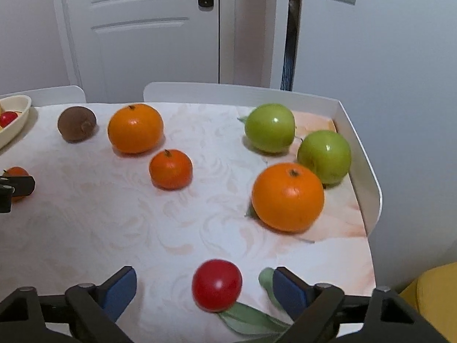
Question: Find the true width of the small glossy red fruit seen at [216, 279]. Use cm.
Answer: Just about 3.0 cm.

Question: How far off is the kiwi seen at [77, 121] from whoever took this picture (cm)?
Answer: 30.5 cm.

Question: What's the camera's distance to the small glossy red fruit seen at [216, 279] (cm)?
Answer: About 15.4 cm.

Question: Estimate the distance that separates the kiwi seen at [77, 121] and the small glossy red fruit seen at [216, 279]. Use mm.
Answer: It comes to 267 mm.

